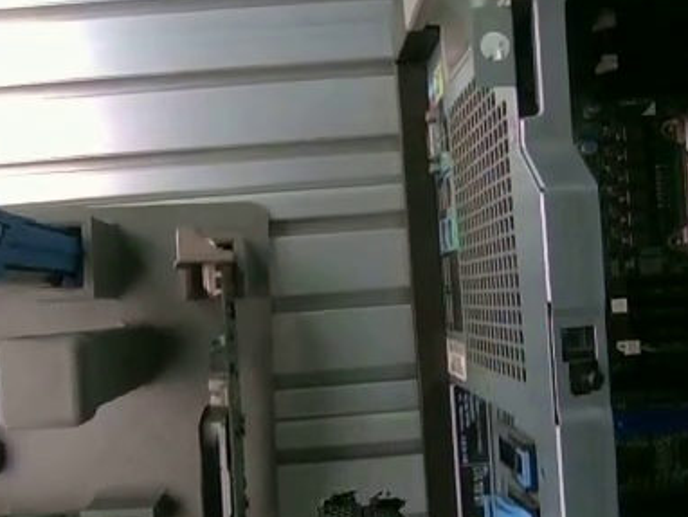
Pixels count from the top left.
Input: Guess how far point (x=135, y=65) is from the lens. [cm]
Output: Depth: 37.2 cm.
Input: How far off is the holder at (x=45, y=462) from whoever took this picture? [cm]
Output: Its depth is about 35.2 cm.
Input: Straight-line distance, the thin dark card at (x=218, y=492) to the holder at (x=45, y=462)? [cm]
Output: The distance is about 12.4 cm.
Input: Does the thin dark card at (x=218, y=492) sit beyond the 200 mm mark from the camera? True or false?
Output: True.
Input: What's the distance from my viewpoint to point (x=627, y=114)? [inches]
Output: 14.2 in.
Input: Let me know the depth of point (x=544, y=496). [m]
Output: Depth: 0.213 m.
